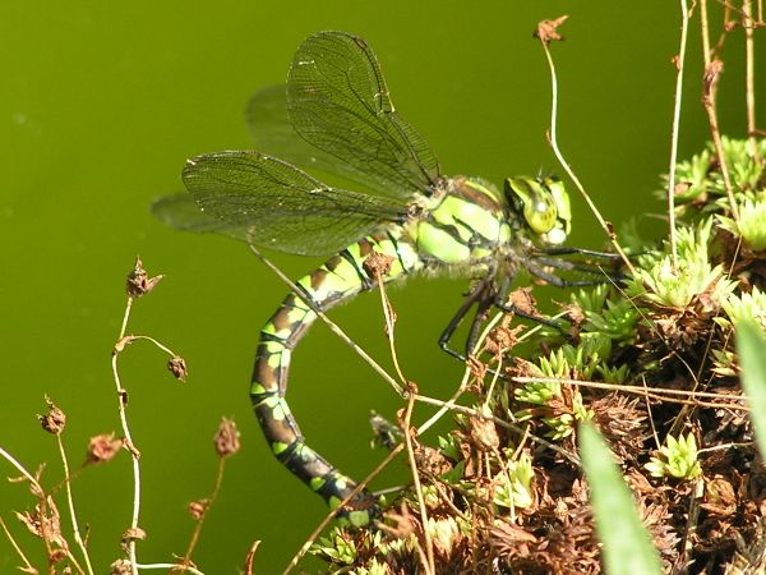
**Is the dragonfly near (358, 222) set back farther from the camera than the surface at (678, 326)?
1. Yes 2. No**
1. Yes

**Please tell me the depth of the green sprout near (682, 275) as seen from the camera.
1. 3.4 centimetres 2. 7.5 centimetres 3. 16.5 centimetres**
3. 16.5 centimetres

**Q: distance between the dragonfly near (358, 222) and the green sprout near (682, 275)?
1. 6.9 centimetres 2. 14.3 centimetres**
1. 6.9 centimetres

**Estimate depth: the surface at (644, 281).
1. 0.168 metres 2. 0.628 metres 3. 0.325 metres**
1. 0.168 metres

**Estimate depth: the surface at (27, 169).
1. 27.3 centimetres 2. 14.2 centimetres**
1. 27.3 centimetres

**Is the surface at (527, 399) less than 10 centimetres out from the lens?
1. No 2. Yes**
1. No

